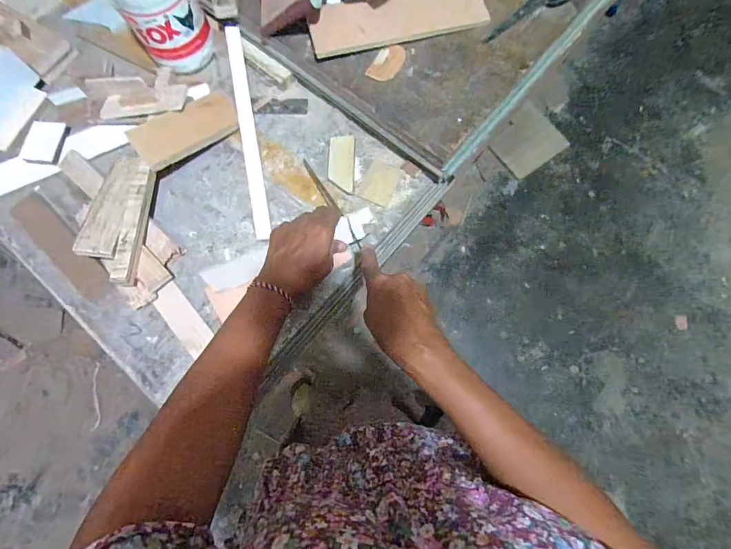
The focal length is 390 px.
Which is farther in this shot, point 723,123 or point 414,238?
point 723,123

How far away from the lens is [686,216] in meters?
1.467

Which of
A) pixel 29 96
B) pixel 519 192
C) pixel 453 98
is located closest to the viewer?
pixel 453 98

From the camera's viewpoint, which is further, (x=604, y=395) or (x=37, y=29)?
(x=604, y=395)

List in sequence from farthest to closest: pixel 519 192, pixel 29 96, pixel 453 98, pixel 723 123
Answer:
pixel 723 123 → pixel 519 192 → pixel 29 96 → pixel 453 98

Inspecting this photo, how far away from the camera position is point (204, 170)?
53.8 cm

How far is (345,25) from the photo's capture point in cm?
52.0

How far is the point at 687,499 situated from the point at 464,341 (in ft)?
2.656

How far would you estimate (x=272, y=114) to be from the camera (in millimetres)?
564

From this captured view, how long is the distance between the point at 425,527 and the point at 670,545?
1414mm

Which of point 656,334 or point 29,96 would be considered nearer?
point 29,96

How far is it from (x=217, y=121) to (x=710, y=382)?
1.622 meters

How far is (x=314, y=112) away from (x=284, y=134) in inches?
2.16

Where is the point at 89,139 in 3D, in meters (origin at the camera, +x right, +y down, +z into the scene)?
(-0.388, -0.190, 0.546)

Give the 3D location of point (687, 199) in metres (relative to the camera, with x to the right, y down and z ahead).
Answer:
(1.222, -0.284, 1.474)

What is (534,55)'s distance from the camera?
51.7 cm

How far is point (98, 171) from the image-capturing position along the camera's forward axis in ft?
1.742

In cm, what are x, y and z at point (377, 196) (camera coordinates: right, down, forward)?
(1.6, -10.4, 52.2)

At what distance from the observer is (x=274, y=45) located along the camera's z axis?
1.814ft

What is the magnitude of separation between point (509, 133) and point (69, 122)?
4.590ft

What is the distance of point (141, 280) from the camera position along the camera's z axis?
462mm

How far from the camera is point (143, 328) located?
48.4 cm

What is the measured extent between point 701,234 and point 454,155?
1.458 m
